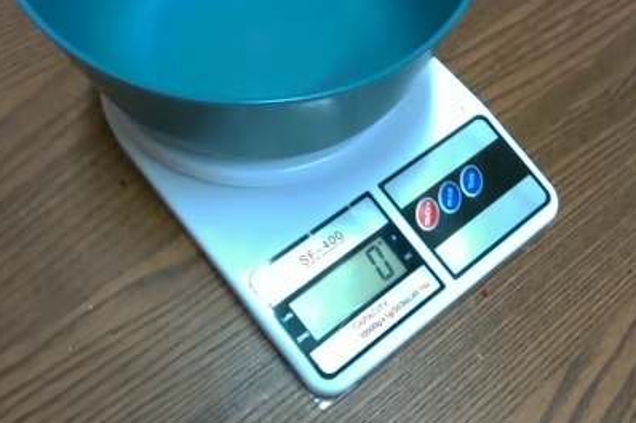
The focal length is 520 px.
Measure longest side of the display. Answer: Approx. 2.0 inches.
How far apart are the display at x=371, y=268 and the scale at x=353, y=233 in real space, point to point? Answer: Approx. 0.7 inches.
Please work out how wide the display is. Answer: Approx. 0.8 inches.
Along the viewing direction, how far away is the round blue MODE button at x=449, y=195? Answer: Approx. 9.5 inches.
